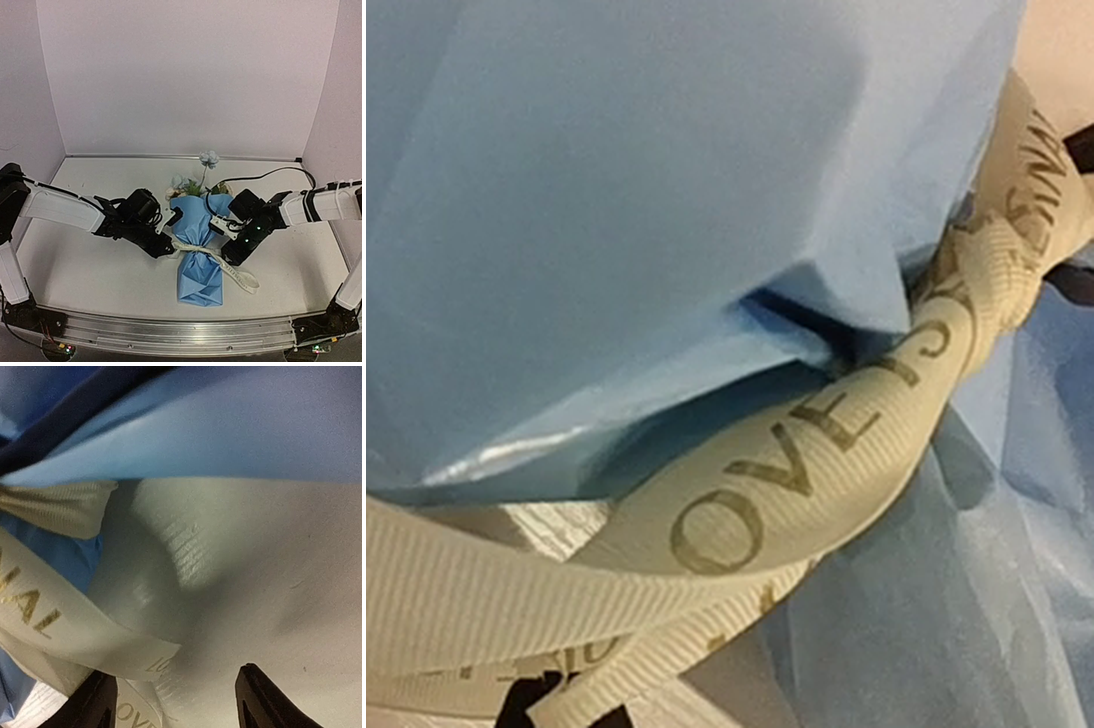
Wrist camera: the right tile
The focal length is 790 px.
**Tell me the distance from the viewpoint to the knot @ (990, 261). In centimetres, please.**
9.8 cm.

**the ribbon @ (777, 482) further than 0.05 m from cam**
Yep.

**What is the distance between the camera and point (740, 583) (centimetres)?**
7.7 cm.

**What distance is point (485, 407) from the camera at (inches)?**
2.8 in.

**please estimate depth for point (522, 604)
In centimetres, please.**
7.2 cm.

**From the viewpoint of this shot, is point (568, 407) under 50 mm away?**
Nope.

